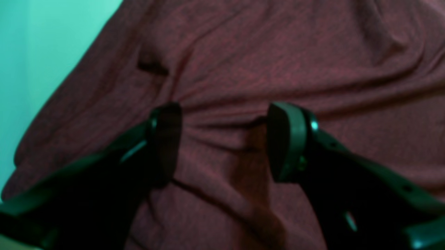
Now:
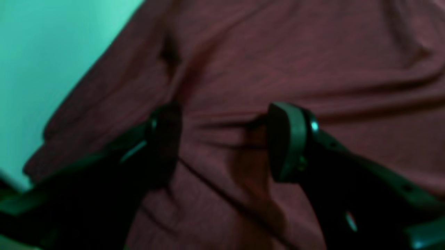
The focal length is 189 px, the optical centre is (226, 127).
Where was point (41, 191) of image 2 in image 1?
on the gripper
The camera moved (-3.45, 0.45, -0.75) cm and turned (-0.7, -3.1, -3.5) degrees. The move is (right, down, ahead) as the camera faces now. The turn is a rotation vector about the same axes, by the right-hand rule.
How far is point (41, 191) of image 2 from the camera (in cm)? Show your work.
In image 1: it moves with the camera, so can't triangulate
Depth by eye ≈ 4.8 cm
